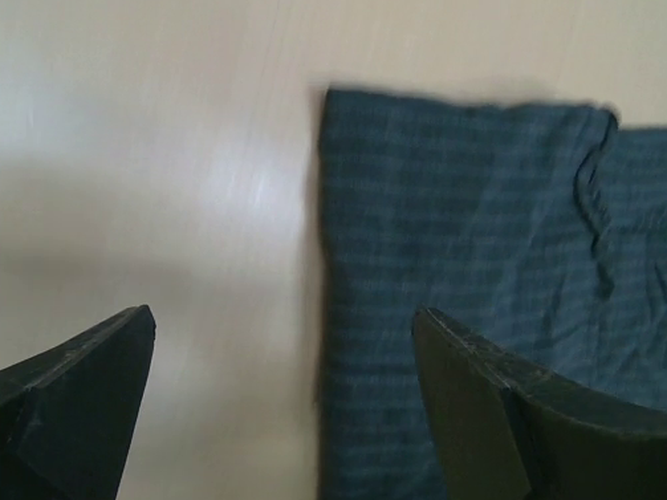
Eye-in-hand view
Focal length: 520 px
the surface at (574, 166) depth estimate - 29.4 centimeters
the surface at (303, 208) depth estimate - 23.3 centimeters
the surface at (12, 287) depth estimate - 17.5 centimeters
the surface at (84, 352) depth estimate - 10.7 centimeters
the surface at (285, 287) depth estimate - 23.3 centimeters
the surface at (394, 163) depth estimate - 23.9 centimeters
